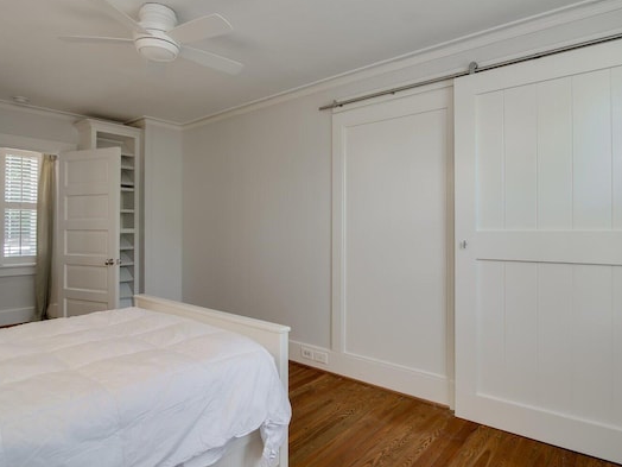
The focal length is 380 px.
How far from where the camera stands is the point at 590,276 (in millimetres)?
2063

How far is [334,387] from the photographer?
2.92 meters

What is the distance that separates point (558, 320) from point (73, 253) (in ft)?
14.0

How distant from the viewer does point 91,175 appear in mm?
3900

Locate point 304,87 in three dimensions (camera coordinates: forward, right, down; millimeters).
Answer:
(3333, -55, -1277)

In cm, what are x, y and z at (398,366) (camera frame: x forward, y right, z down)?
(283, 64, 97)

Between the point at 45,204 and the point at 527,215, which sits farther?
the point at 45,204

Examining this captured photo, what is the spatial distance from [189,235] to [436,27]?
11.0ft

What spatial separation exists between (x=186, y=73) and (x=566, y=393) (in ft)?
11.1

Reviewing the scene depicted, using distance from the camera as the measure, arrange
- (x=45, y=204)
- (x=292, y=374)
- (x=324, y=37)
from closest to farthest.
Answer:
1. (x=324, y=37)
2. (x=292, y=374)
3. (x=45, y=204)

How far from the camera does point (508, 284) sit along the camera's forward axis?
7.58 feet

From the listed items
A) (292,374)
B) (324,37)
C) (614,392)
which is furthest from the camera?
(292,374)

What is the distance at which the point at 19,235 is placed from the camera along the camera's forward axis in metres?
4.83

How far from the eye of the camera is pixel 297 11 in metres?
2.17

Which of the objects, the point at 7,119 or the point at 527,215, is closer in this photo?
the point at 527,215

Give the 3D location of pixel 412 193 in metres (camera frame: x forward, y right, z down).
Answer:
(2.74, 0.73, -0.29)

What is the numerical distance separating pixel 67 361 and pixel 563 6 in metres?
3.00

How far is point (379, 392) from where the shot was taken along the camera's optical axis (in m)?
2.83

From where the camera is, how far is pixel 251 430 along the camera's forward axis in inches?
62.1

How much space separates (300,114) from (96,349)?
2484mm

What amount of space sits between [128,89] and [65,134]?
1276mm

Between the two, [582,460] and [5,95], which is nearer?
[582,460]

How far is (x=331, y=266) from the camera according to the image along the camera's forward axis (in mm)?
3201
